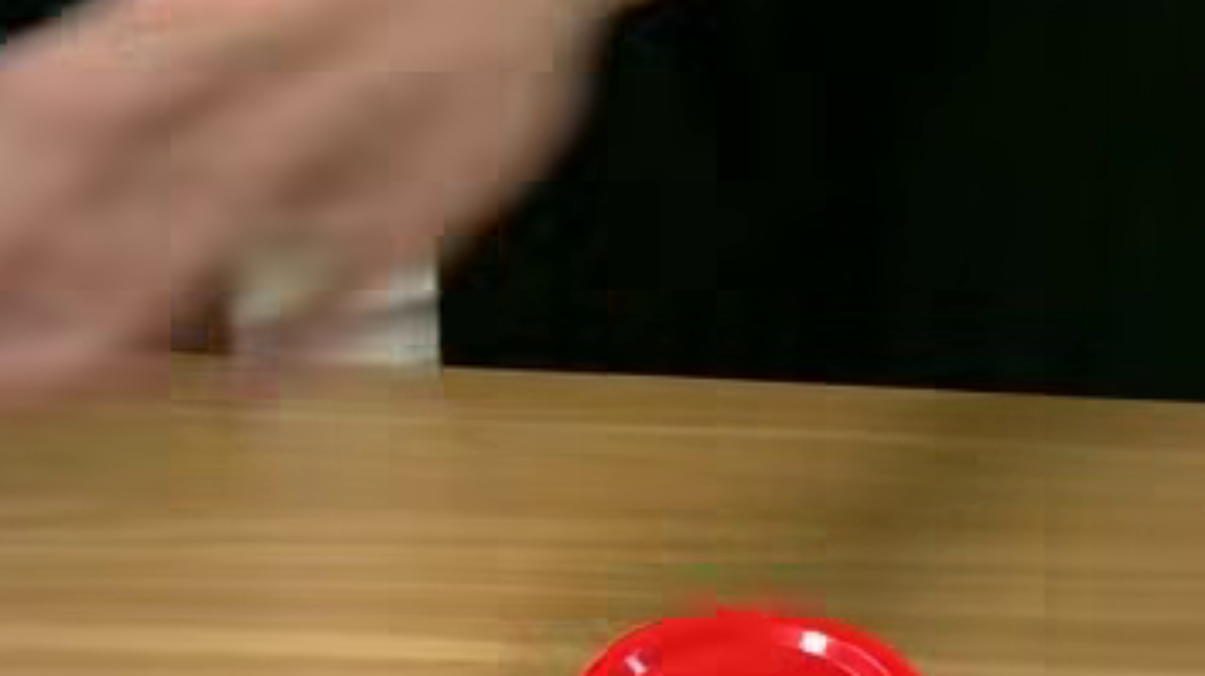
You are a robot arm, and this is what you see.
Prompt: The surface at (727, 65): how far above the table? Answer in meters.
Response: 0.140 m.

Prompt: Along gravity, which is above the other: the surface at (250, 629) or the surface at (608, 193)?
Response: The surface at (608, 193).

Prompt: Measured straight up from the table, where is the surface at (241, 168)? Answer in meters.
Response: 0.178 m.

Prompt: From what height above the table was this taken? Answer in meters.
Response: 0.248 m.

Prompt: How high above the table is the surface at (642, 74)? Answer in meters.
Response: 0.137 m.

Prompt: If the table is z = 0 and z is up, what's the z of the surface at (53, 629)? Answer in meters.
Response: 0.000 m.

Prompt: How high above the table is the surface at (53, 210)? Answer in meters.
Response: 0.173 m.

